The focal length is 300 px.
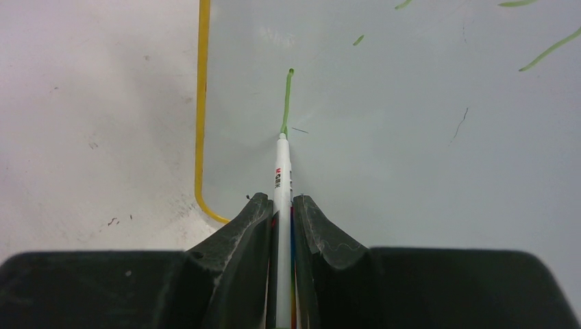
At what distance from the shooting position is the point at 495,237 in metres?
0.20

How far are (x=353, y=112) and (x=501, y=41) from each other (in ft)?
0.26

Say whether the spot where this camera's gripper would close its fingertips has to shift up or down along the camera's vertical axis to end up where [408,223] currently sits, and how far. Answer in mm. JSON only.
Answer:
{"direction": "down", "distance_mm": 26}

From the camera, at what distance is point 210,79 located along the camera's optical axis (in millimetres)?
186

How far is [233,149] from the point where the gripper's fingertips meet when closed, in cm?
7.7

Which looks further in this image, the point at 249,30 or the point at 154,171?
the point at 154,171

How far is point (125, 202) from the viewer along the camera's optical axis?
0.27 m

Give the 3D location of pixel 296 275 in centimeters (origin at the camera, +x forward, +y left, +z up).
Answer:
(10.7, -0.3, -4.0)

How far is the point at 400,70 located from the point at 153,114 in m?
0.25

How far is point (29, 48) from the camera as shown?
33.0 cm

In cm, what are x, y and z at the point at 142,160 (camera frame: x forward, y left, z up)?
(29.2, 14.3, 0.3)

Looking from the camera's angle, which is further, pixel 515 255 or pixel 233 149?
pixel 233 149

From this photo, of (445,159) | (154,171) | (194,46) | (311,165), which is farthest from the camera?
(194,46)

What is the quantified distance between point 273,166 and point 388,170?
78 millimetres

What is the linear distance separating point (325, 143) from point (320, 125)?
1.4cm

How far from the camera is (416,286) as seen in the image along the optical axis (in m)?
0.03

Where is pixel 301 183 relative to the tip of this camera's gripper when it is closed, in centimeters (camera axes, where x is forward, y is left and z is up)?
(6.9, -1.3, 0.4)

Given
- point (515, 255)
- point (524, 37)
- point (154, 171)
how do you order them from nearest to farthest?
point (515, 255) → point (524, 37) → point (154, 171)

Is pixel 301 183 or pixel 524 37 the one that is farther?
pixel 301 183

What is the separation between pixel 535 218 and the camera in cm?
19.1

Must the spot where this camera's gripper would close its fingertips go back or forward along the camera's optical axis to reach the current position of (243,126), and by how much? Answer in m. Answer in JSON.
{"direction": "forward", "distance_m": 0.050}

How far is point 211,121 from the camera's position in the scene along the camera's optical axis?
0.663 feet

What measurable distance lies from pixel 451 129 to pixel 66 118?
1.142ft

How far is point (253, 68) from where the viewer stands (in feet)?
0.58

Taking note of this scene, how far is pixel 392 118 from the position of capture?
0.18 meters

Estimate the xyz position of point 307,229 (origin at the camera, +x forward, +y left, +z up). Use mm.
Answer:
(93, -6, -21)

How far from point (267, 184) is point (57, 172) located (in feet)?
0.69
